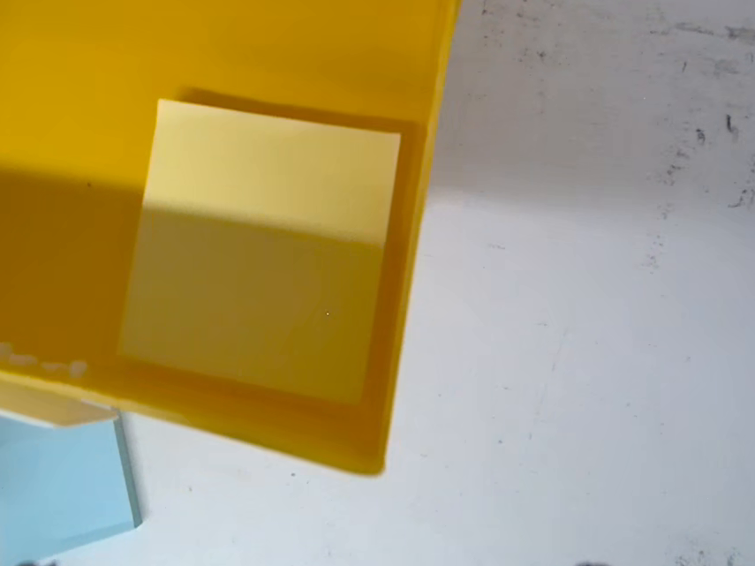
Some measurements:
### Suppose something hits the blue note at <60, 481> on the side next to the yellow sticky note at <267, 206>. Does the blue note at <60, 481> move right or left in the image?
left

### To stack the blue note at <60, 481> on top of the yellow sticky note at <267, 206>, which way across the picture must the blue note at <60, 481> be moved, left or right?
right

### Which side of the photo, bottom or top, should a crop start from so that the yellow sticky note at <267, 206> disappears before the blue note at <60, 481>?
top

